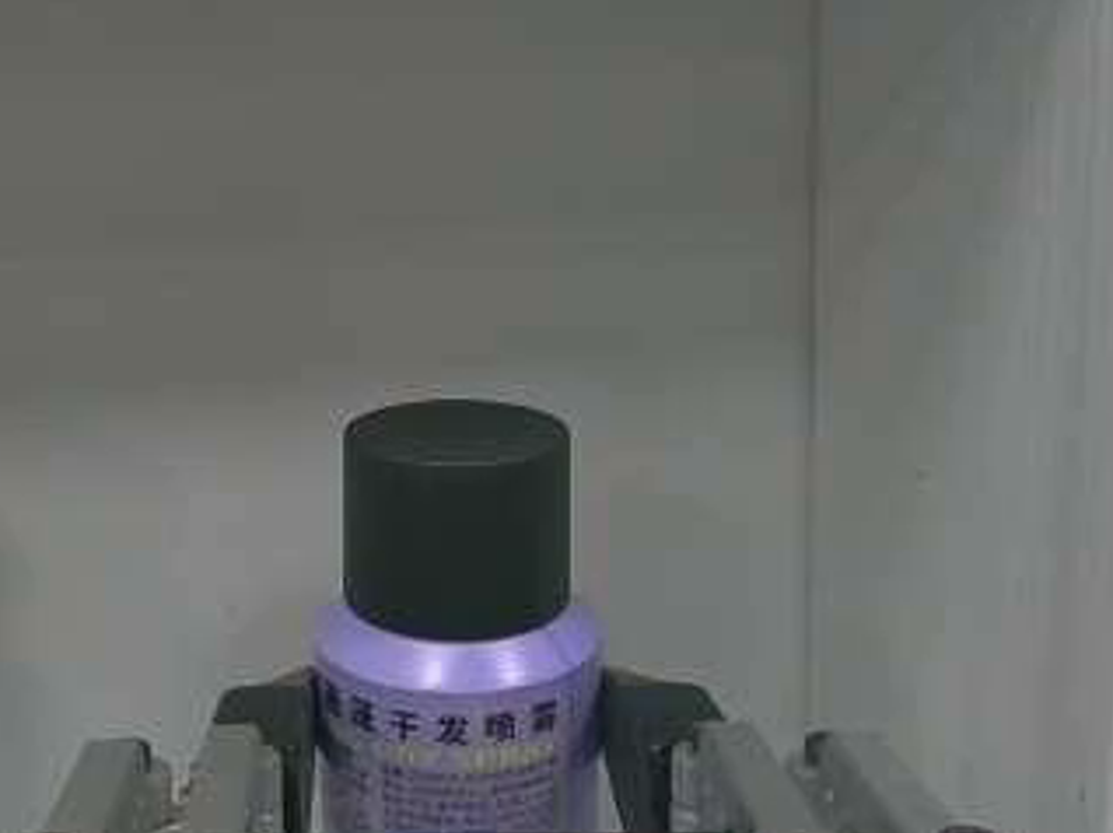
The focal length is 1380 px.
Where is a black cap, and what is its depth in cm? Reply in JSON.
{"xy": [460, 484], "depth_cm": 19.1}
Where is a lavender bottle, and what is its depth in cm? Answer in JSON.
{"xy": [460, 659], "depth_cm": 19.4}
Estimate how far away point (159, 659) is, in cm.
27.0
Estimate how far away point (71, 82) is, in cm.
24.3
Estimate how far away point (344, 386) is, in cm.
25.9
